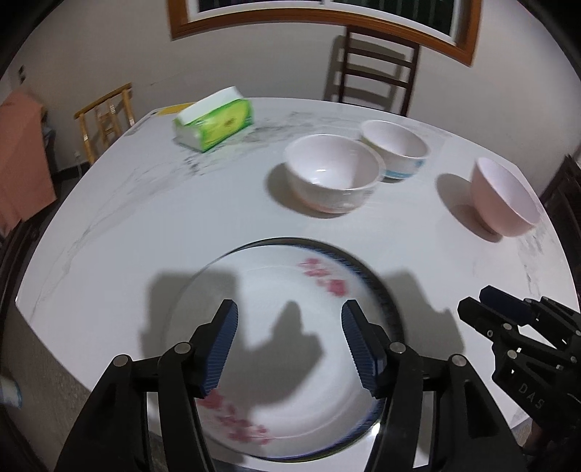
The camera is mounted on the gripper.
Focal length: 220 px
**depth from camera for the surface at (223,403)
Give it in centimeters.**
13.6

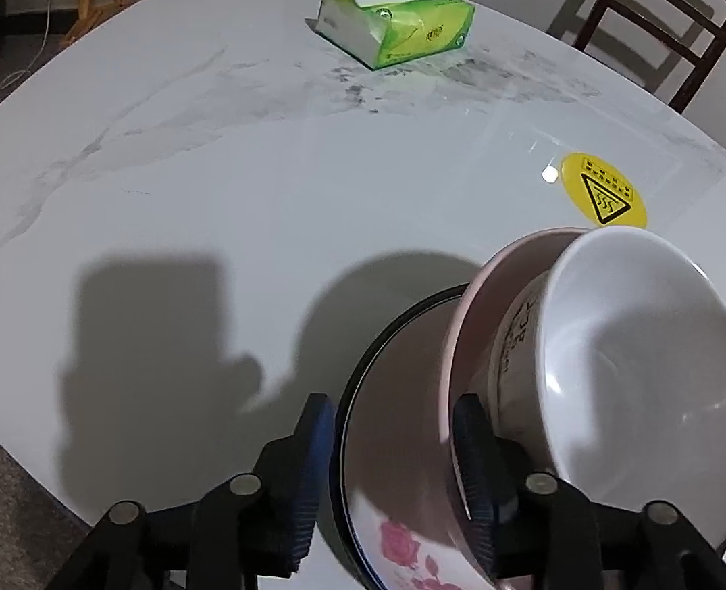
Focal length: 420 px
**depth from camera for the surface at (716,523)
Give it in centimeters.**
9.6

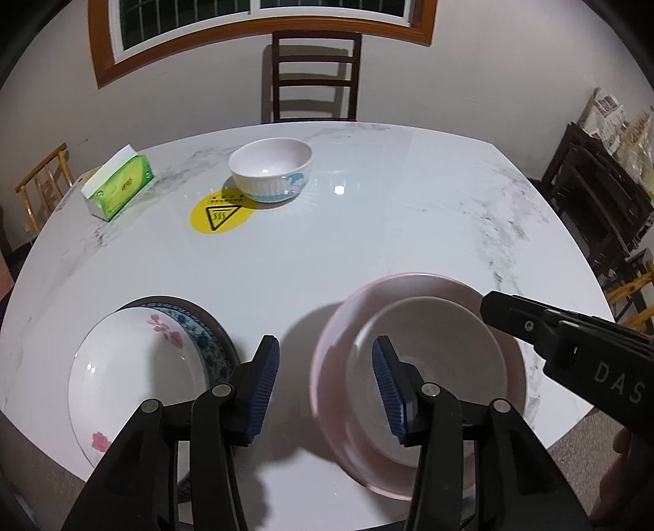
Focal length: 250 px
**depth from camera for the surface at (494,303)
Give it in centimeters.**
11.1

